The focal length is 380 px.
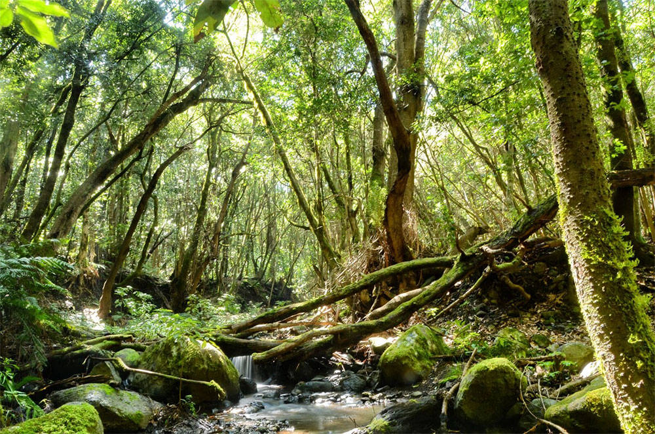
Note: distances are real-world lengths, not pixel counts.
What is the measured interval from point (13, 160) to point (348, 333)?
11.4m

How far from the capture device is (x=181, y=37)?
441 inches

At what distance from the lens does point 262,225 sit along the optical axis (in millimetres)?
28312

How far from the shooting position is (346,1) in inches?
167

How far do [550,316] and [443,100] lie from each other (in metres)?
4.23

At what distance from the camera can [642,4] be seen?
10391 mm

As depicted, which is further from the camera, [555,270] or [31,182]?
[31,182]

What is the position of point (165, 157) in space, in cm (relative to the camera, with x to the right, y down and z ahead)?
(-897, -328, 2089)

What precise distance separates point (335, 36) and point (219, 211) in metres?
12.5

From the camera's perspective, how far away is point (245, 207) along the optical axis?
86.1 feet

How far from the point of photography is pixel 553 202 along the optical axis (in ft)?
20.6

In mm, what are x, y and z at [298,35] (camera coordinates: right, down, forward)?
(-777, -4845, 10062)

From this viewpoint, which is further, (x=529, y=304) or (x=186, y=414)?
(x=529, y=304)

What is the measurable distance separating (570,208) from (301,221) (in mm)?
22492

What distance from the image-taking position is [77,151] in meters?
16.1

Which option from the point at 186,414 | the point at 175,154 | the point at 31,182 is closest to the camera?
the point at 186,414

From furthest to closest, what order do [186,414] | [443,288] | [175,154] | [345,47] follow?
1. [175,154]
2. [345,47]
3. [443,288]
4. [186,414]

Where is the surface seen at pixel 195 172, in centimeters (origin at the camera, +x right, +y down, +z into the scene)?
(-808, -275, 2311)

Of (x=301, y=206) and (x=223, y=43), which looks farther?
(x=223, y=43)

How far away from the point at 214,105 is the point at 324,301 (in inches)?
470

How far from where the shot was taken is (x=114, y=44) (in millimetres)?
9867

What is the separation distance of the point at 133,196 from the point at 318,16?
1588 centimetres

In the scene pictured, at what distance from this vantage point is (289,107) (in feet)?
36.9
